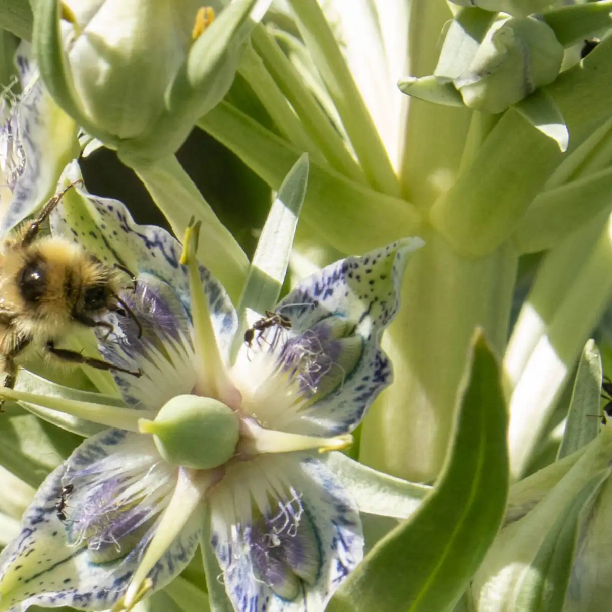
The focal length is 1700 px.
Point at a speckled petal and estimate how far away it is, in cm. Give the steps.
Location: (327, 347)
Endpoints: (271, 427), (408, 238)
Size in the image = sqrt((408 - 271)^2 + (427 - 238)^2) = 233 px
True size: about 1.9 cm
Distance from the camera = focal length * true size / size in the image = 1700 * 1.9 / 233 = 13.9 cm
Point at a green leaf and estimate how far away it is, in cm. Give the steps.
Location: (326, 186)
Endpoints: (205, 114), (398, 238)
Size in the image = sqrt((398 - 205)^2 + (238 - 114)^2) = 229 px
True size: about 2.0 cm
Distance from the camera = focal length * true size / size in the image = 1700 * 2.0 / 229 = 14.8 cm
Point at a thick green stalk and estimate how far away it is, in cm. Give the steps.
Location: (435, 354)
Endpoints: (390, 473), (473, 258)
Size in the image = sqrt((473 - 390)^2 + (473 - 258)^2) = 230 px
True size: about 2.0 cm
Distance from the camera = focal length * true size / size in the image = 1700 * 2.0 / 230 = 14.8 cm
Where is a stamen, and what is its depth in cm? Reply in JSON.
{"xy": [67, 405], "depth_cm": 13.6}
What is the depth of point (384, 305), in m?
0.13
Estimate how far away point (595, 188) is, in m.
0.15
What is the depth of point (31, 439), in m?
0.16
